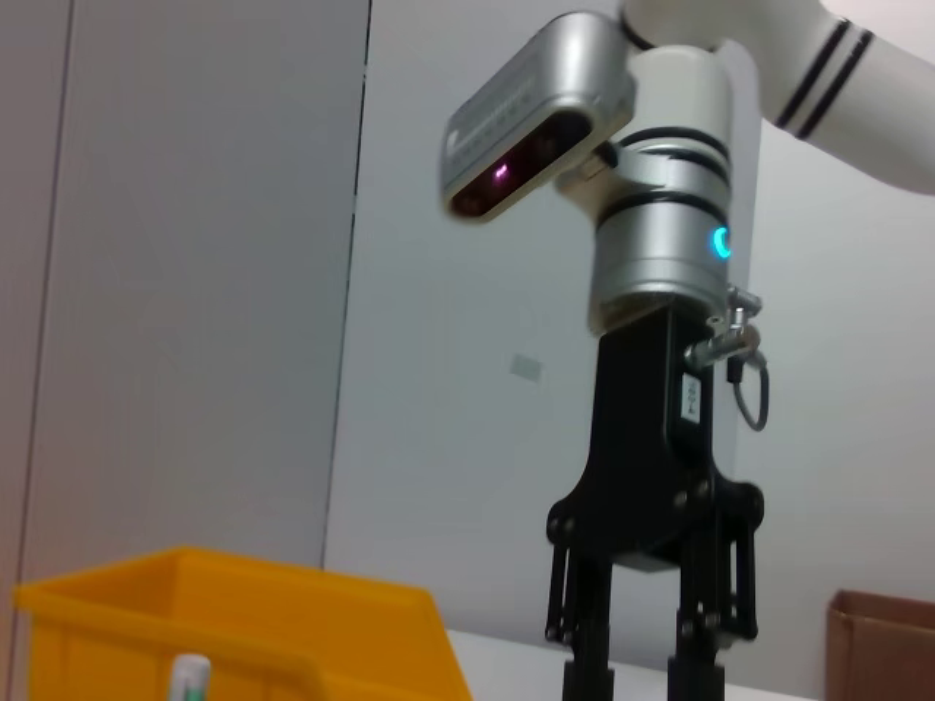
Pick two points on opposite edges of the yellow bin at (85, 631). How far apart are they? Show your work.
Real size ≈ 22.4 cm
Opposite edges: (32, 624), (441, 624)
Apparent size = 441 - 32 = 409 px
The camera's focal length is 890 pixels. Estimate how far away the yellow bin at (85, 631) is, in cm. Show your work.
Distance = focal length × real size / apparent size = 890 × 22.4 / 409 = 48.7 cm
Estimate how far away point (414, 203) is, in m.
0.925
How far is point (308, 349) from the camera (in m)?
0.874
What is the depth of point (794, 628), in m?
2.557
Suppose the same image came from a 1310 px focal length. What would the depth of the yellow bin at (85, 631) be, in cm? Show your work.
Distance = focal length × real size / apparent size = 1310 × 22.4 / 409 = 71.7 cm
